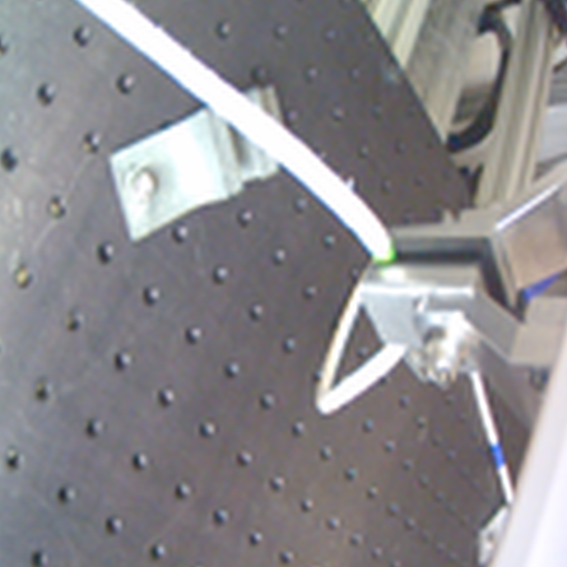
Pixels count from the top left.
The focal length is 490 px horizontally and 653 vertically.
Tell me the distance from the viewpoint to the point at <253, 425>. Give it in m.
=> 0.239 m
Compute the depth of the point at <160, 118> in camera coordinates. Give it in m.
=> 0.207 m
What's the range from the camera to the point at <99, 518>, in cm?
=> 19.3 cm
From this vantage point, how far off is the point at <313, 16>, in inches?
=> 10.2 in
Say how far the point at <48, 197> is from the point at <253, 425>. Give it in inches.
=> 4.9 in
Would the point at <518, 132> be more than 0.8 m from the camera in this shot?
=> nope
